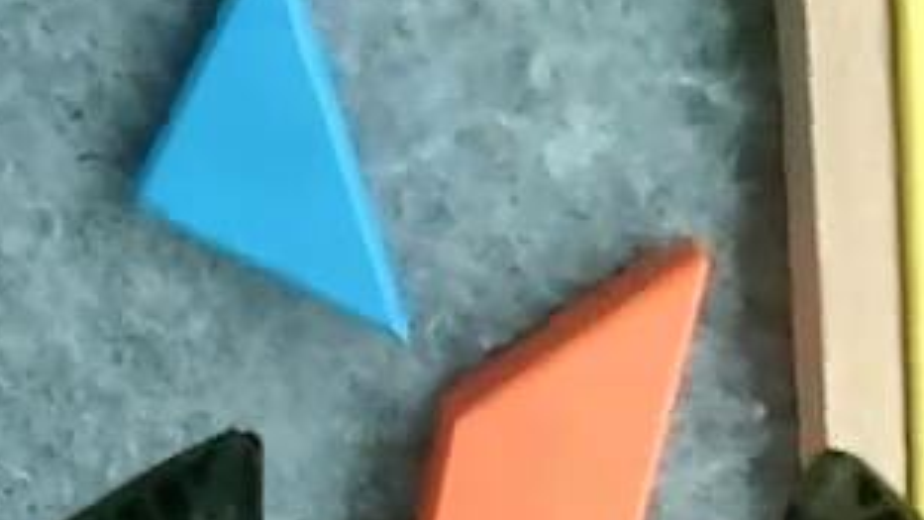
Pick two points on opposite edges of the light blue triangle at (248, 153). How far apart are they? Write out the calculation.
Actual size: about 2.4 cm
Edges: (134, 190), (346, 122)
Size in the image = sqrt((346 - 134)^2 + (190 - 122)^2) = 223 px
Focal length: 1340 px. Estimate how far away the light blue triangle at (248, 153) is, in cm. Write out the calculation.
Distance from the camera = focal length * actual size / size in the image = 1340 * 2.4 / 223 = 14.4 cm
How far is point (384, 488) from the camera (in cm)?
16.4
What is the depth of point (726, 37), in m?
0.15
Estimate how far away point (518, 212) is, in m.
0.15
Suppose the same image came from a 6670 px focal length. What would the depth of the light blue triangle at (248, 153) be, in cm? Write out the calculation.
Distance from the camera = focal length * actual size / size in the image = 6670 * 2.4 / 223 = 71.8 cm
